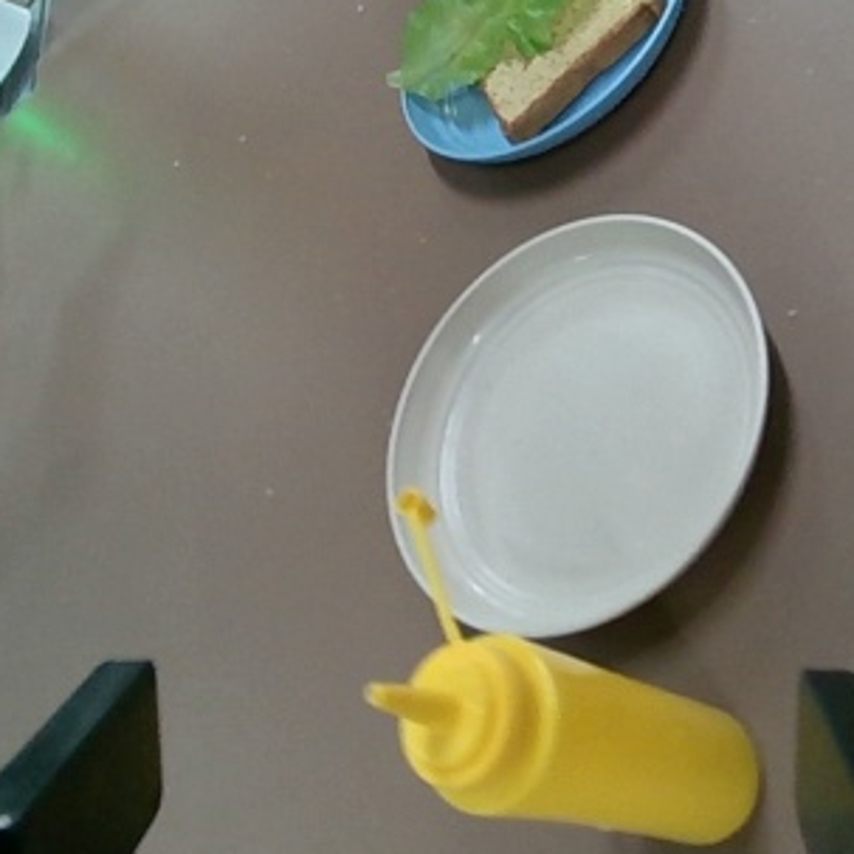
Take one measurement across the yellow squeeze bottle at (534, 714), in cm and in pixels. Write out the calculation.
True size ≈ 5.0 cm
Edges: (465, 811), (573, 660)
Size in pixels = sqrt((573 - 465)^2 + (811 - 660)^2) = 186 px
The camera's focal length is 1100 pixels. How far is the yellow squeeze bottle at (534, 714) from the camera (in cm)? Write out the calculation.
Depth = focal length * true size / size in pixels = 1100 * 5.0 / 186 = 29.6 cm
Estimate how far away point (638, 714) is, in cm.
33.2
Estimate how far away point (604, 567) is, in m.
0.45
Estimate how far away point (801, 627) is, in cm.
40.2
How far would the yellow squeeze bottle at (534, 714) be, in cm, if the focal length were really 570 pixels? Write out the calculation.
Depth = focal length * true size / size in pixels = 570 * 5.0 / 186 = 15.3 cm
